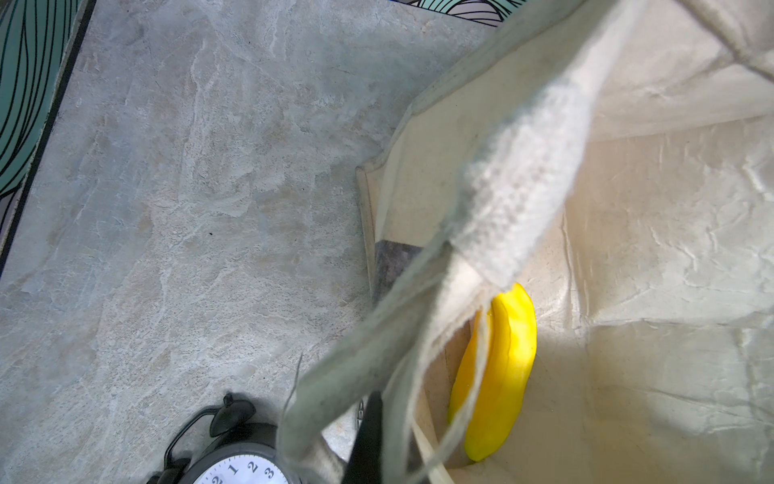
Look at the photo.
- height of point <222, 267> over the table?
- 0.0 cm
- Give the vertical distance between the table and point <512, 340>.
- 6.7 cm
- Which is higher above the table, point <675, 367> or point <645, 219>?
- Point <645, 219>
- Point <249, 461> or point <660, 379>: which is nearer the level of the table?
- Point <249, 461>
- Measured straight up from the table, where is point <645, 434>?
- 9.0 cm
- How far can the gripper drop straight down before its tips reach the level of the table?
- 20.3 cm
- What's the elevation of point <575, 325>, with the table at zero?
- 3.6 cm
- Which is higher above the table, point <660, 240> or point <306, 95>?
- Point <660, 240>
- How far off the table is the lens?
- 30.5 cm
